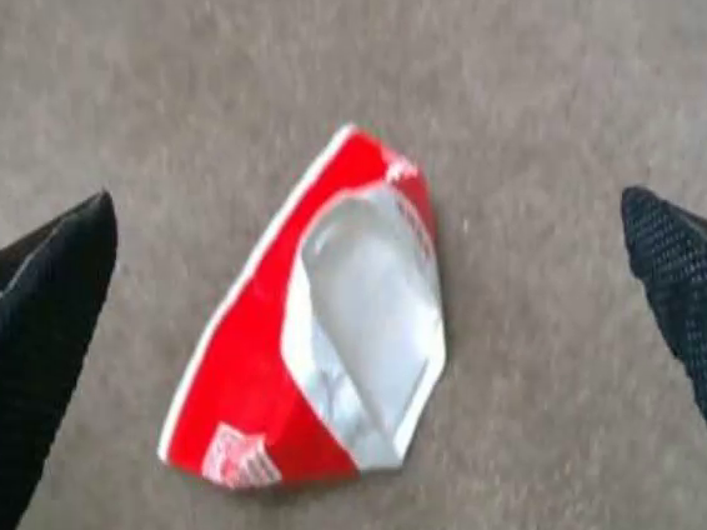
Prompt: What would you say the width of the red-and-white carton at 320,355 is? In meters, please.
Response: 0.102 meters.

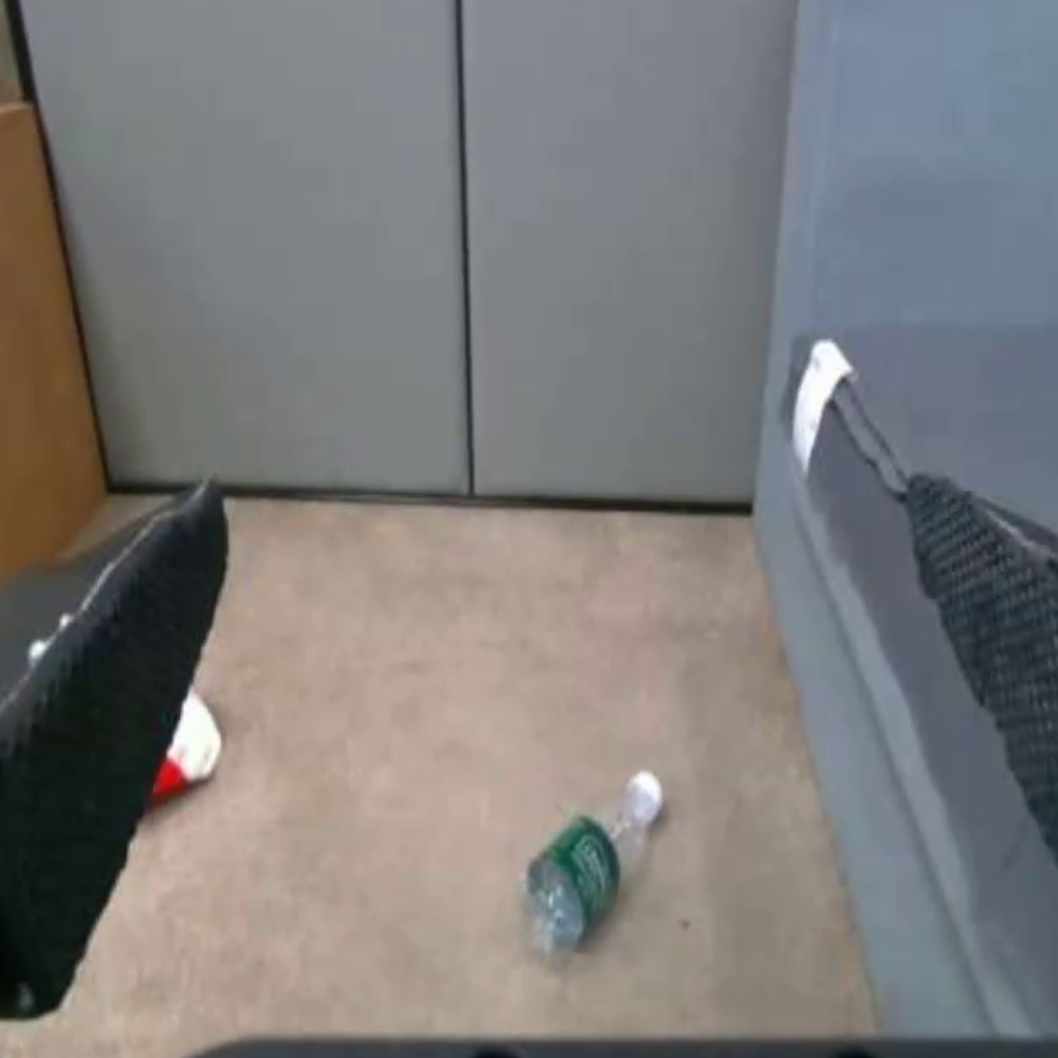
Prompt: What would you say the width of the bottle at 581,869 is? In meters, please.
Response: 0.060 meters.

